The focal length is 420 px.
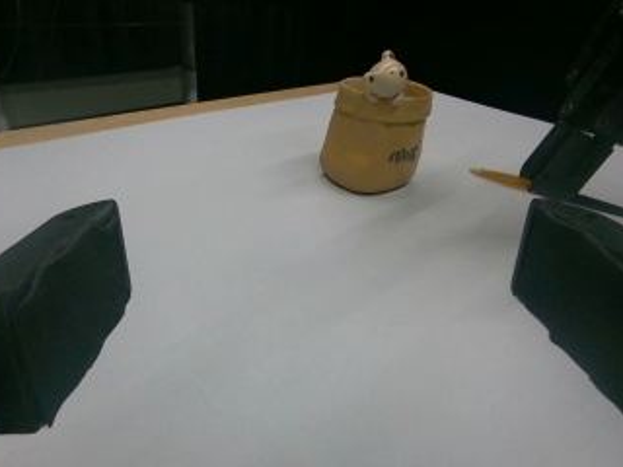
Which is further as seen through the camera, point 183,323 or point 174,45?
point 174,45

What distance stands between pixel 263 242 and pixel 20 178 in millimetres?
203

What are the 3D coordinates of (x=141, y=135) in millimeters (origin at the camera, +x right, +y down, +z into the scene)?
(-169, -97, 411)

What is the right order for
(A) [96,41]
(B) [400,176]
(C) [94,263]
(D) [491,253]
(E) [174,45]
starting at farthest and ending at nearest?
(E) [174,45] > (A) [96,41] > (B) [400,176] > (D) [491,253] > (C) [94,263]

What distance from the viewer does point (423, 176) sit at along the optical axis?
395 mm

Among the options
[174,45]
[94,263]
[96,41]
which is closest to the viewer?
[94,263]

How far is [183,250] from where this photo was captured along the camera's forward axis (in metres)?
0.262

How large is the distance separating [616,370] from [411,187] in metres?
0.309

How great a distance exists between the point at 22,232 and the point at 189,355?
0.153 m

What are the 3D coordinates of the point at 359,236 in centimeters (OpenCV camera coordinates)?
(3.3, 0.2, 29.6)

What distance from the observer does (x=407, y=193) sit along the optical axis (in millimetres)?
361

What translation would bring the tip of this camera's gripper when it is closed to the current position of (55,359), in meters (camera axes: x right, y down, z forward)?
(-0.041, 0.025, -0.042)

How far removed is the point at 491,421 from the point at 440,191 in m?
0.223

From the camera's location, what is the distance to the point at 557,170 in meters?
0.243

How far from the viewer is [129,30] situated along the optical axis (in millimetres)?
1539

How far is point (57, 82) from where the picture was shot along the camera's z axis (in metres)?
1.500

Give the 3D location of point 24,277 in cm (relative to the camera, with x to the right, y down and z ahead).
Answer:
(-4.2, 0.6, 6.0)

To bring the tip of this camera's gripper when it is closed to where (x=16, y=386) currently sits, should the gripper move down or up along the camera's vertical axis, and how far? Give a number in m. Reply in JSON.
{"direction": "down", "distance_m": 0.027}

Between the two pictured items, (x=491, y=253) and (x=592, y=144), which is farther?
(x=491, y=253)

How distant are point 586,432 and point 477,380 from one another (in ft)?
0.148

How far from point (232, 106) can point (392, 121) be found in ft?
1.016

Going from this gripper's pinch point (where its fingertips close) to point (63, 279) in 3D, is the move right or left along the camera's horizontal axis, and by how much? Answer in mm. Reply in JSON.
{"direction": "left", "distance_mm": 41}

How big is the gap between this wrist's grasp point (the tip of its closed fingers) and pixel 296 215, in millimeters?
204

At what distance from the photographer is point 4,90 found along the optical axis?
1428 millimetres

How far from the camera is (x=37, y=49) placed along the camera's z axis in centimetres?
142.9

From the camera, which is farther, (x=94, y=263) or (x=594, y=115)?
(x=594, y=115)

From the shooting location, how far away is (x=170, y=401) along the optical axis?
17.2 cm
